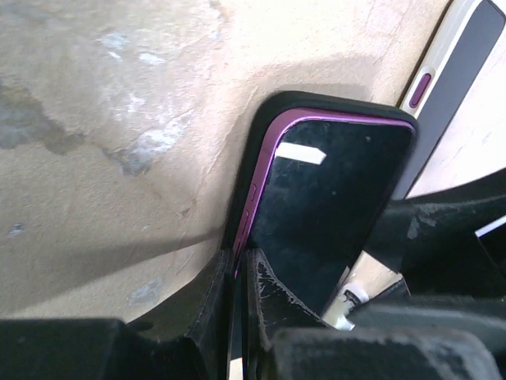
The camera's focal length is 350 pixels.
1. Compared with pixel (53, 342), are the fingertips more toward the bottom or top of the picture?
top
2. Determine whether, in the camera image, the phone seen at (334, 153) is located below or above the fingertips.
above
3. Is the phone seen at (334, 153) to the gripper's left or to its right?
right
